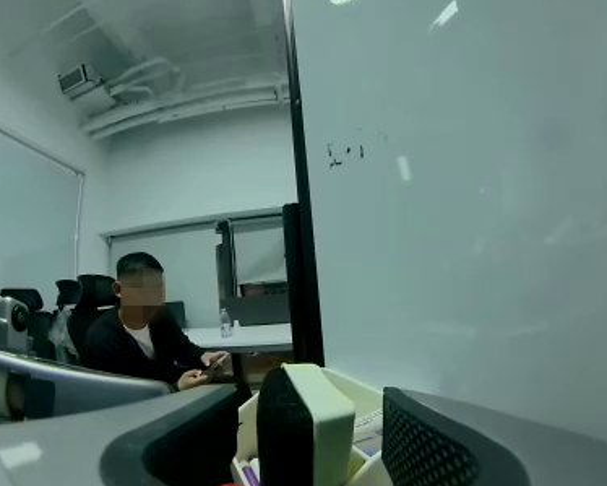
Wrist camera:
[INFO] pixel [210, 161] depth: 223 cm
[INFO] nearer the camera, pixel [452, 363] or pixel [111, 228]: Pixel [452, 363]
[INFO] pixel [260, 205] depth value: 217 cm
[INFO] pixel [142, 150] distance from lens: 227 cm
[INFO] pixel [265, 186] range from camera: 219 cm
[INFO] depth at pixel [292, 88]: 28 cm
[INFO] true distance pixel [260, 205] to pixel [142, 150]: 146 cm
